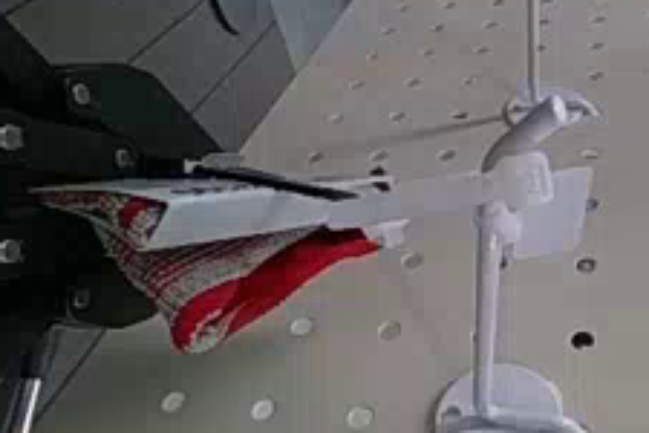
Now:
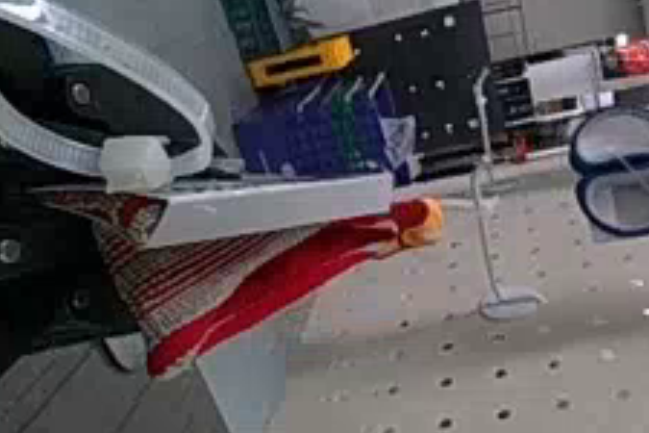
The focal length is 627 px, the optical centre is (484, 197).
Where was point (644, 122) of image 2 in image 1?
out of view
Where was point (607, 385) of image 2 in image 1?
out of view
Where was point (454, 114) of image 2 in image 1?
out of view
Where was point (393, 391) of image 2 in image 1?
out of view
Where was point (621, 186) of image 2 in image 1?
out of view
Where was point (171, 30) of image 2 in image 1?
out of view
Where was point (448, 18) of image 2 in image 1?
out of view
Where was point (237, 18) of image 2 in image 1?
out of view
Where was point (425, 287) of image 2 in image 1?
out of view
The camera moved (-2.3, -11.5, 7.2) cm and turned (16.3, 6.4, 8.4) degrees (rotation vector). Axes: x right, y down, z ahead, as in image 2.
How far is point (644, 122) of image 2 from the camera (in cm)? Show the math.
Same point in image 1: out of view, so can't triangulate
Estimated depth ≈ 33.7 cm
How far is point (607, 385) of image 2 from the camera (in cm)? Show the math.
Same point in image 1: out of view, so can't triangulate
Estimated depth ≈ 30.6 cm
